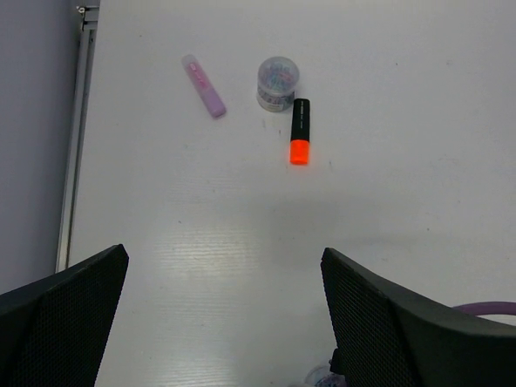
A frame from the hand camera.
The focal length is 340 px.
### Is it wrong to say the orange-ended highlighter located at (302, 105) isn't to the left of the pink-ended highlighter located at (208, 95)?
no

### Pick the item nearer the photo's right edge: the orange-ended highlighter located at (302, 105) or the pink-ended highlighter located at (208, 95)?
the orange-ended highlighter

